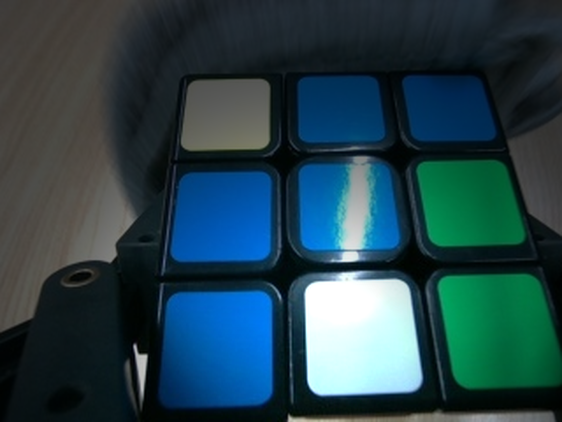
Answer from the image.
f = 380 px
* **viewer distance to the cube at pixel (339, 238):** 0.069 metres
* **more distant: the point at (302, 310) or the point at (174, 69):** the point at (174, 69)
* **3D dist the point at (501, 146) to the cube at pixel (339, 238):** 0.039 metres
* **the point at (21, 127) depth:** 0.262 metres
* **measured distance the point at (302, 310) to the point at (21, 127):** 0.274 metres
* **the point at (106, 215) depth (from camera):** 0.209 metres
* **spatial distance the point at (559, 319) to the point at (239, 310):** 0.053 metres
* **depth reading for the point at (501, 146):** 0.075 metres
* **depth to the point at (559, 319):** 0.060 metres
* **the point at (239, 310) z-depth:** 0.066 metres
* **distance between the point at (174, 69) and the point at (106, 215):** 0.131 metres
